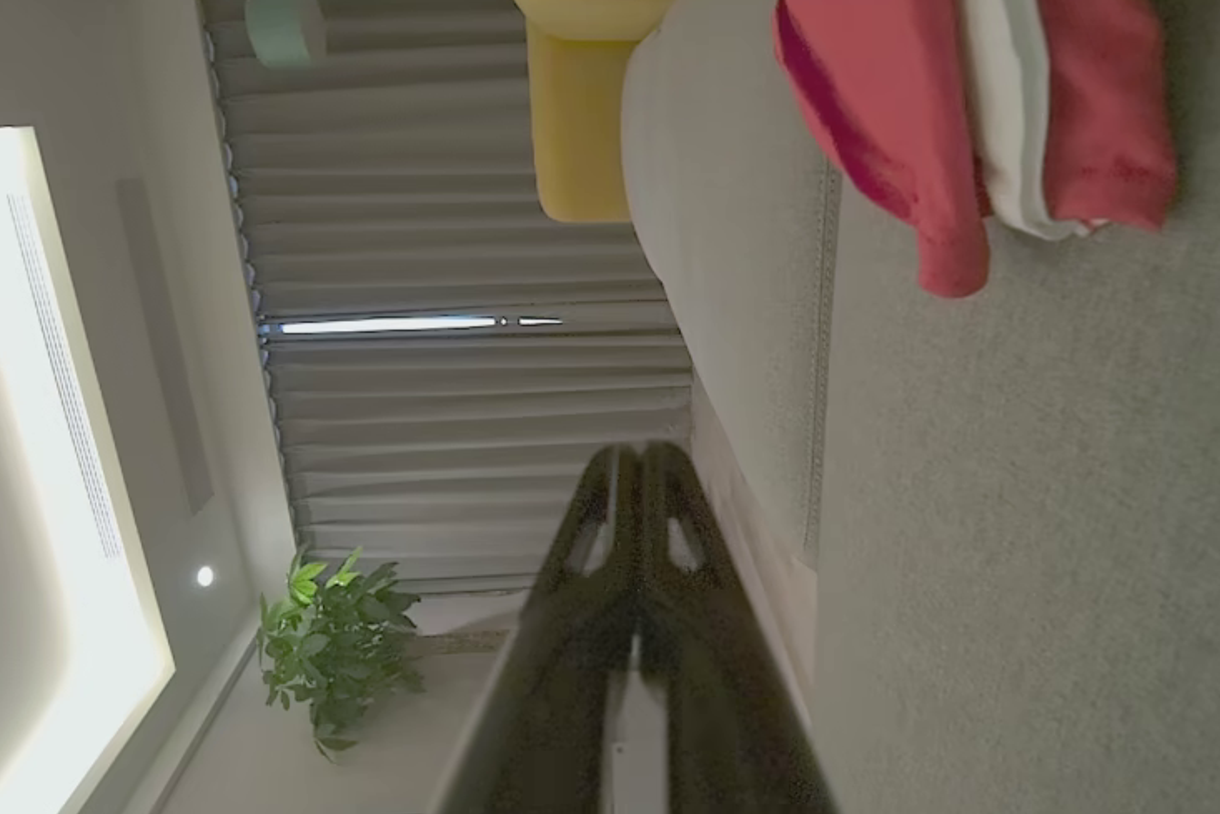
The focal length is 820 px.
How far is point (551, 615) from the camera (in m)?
0.078
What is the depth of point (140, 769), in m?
3.147
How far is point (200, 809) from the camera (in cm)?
305.8
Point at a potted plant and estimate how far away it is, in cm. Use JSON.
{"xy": [340, 648], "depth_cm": 334.1}
